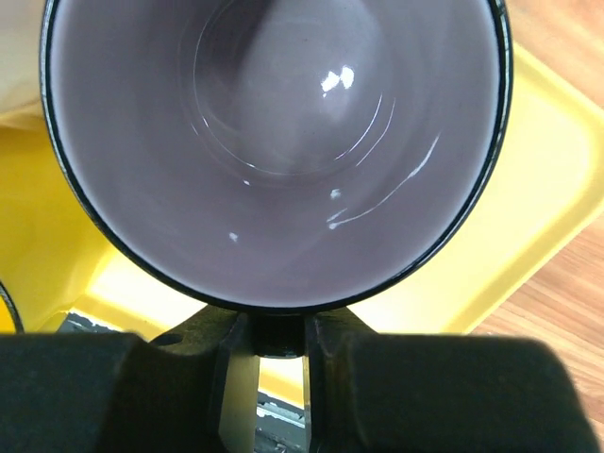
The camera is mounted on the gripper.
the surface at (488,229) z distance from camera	0.184 metres.
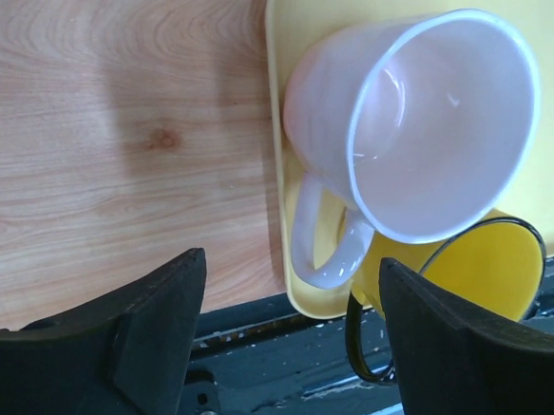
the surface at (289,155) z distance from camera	0.215 metres.
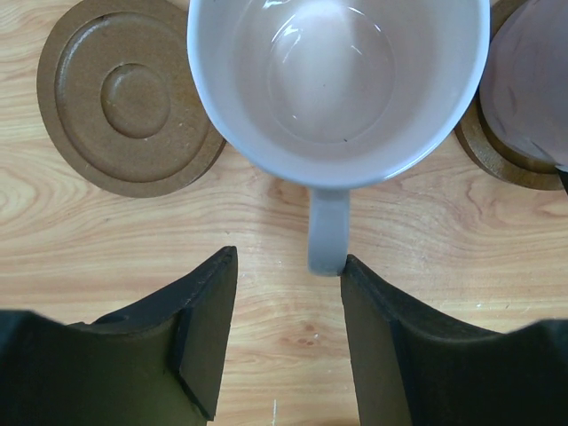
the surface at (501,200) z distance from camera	0.201 metres.
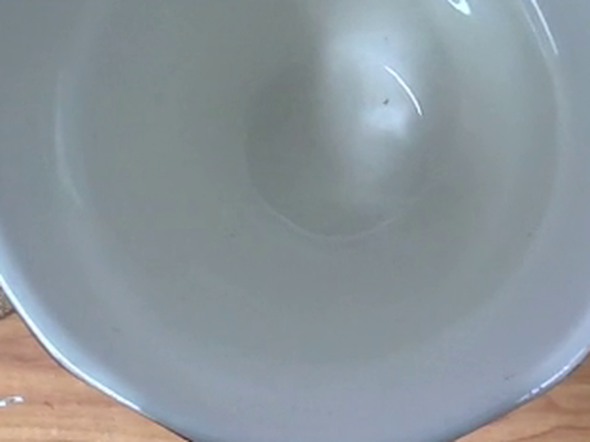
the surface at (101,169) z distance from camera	0.101 metres.
